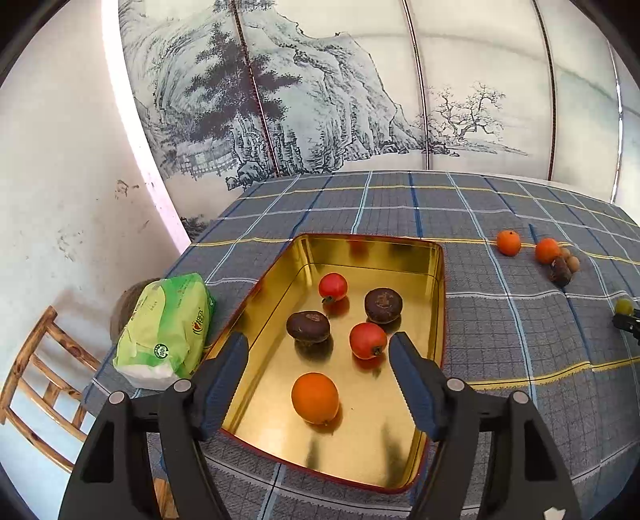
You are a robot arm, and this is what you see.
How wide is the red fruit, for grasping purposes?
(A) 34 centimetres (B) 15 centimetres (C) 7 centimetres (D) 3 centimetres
D
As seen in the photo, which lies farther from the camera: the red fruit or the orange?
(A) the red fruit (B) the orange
A
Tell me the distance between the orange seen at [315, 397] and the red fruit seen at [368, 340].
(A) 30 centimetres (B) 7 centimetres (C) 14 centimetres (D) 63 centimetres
B
